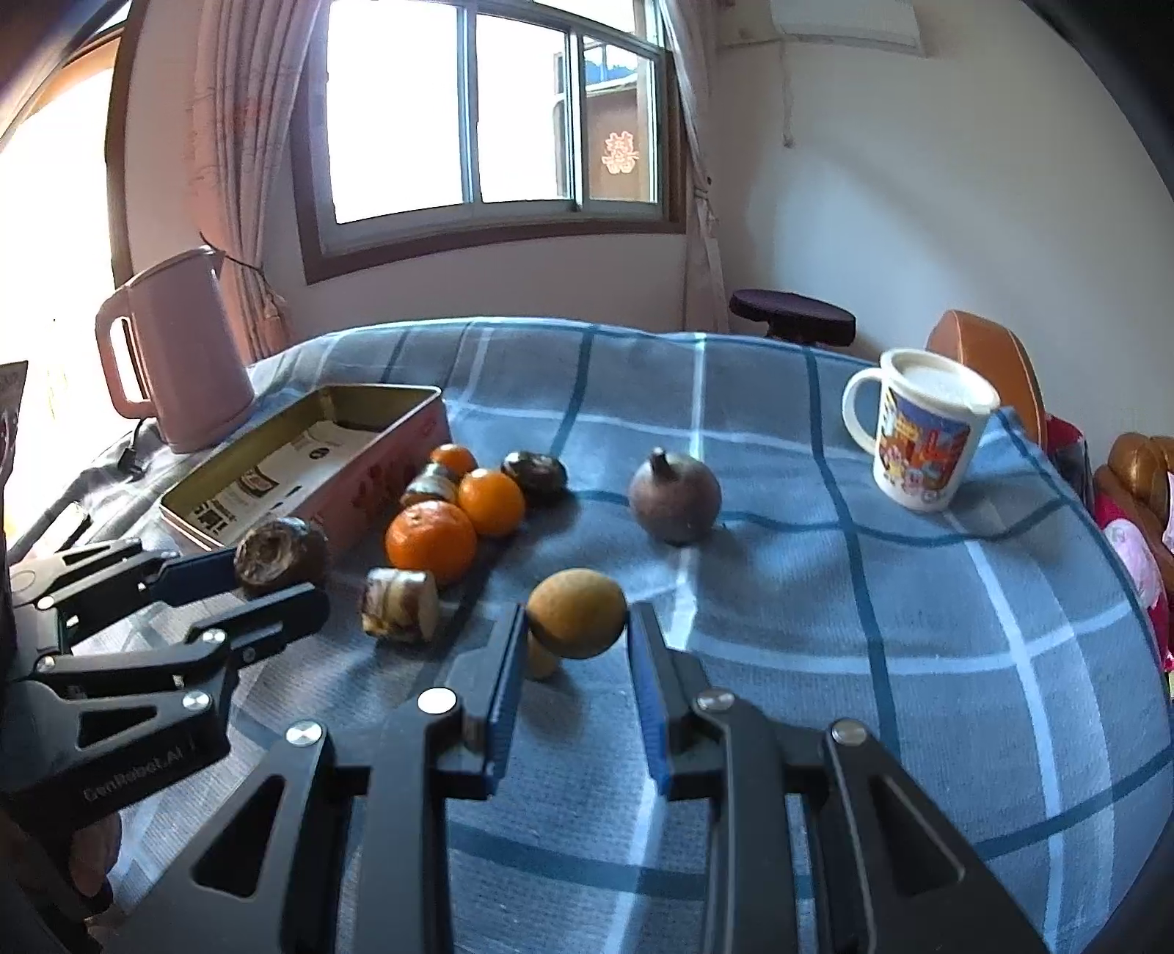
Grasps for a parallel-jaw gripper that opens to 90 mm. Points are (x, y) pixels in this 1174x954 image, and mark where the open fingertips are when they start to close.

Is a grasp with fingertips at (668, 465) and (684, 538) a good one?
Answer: Yes

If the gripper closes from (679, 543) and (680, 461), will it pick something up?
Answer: Yes

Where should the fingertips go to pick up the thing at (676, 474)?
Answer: [[627, 460], [732, 534]]

